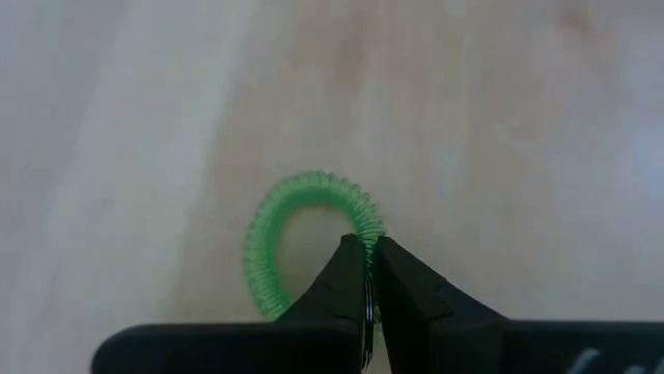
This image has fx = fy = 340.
The green spring keychain at (272,229), left or right of the fingertips, and how much?
Left: 31 mm.

How far from the tips of my gripper is the coil at (365,231)?
6 mm.

distance camera the green spring keychain at (272,229)
111 mm.

